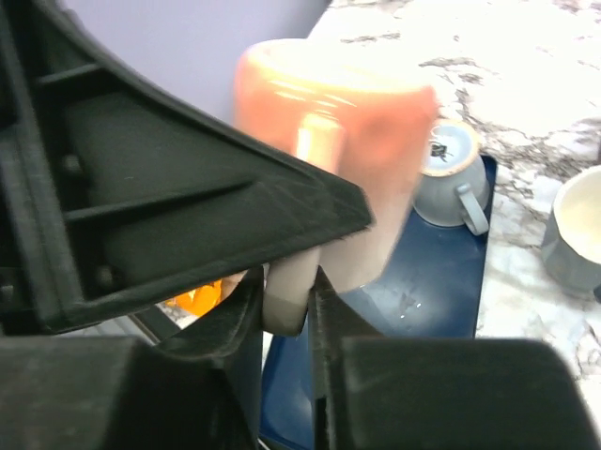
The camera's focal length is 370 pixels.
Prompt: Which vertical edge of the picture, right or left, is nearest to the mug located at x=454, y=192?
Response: right

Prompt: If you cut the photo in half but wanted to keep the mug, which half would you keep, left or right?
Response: right

